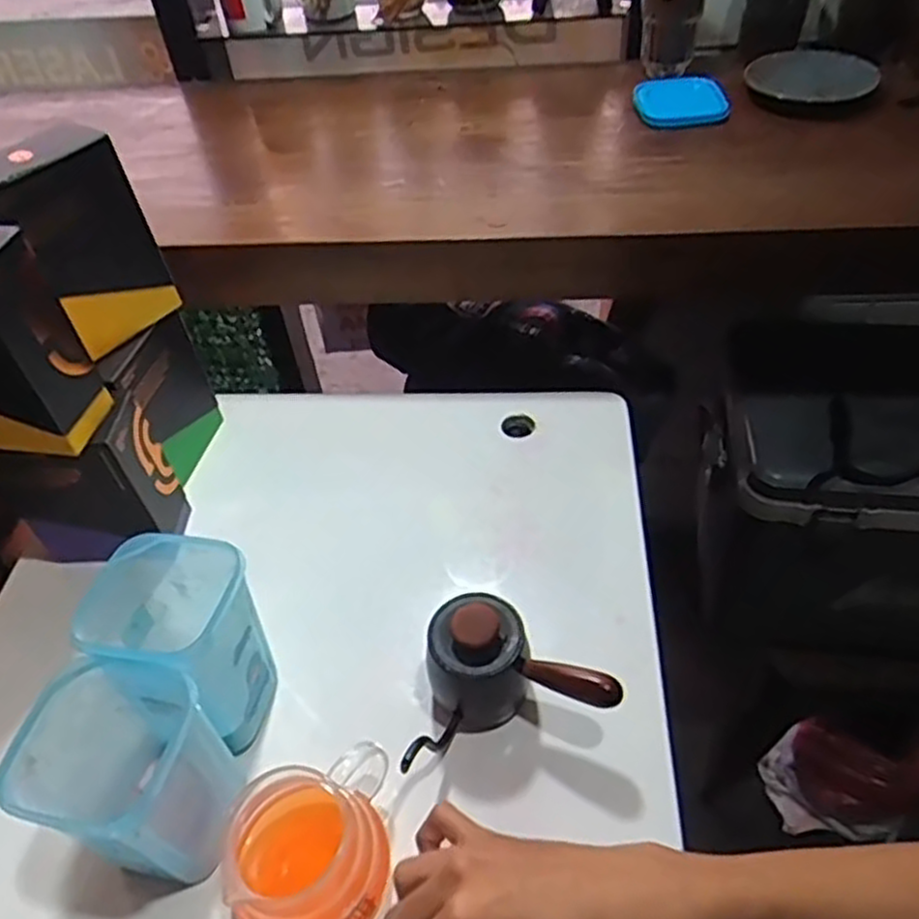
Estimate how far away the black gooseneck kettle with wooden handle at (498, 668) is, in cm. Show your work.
Edge pixels: (400, 761), (623, 691)
Physical size ≈ 17.2 cm
Size in the image = √((623 - 400)² + (761 - 691)²) = 234 px
Focal length ≈ 750 px
Depth = focal length × physical size / size in the image = 750 × 17.2 / 234 = 55.1 cm
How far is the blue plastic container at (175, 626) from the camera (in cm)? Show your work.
Edge pixels: (93, 582), (272, 702)
Physical size ≈ 15.7 cm
Size in the image = √((272 - 93)² + (702 - 582)²) = 216 px
Depth = focal length × physical size / size in the image = 750 × 15.7 / 216 = 54.5 cm
